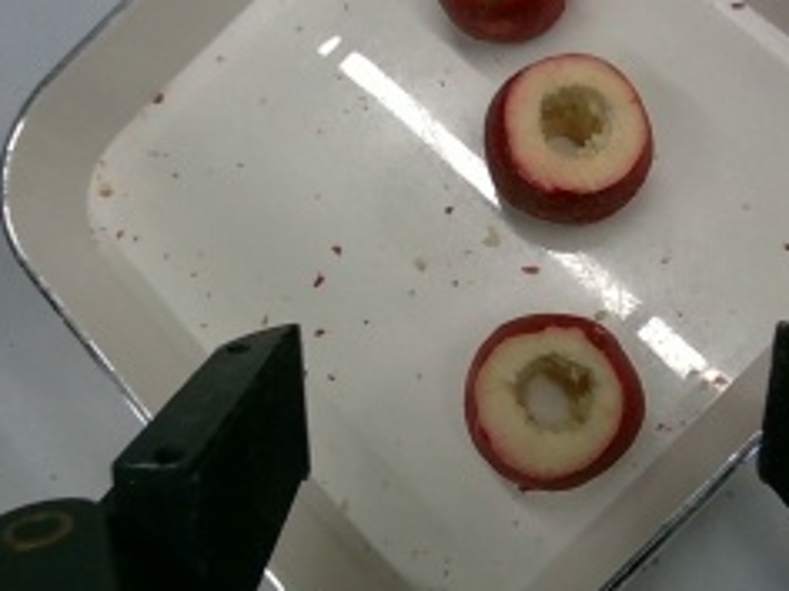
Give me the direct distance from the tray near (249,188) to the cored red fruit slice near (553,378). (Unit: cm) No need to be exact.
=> 8 centimeters
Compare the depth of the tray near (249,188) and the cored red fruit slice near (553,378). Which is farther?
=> the tray
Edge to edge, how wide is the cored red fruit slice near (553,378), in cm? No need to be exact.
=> 3 centimeters
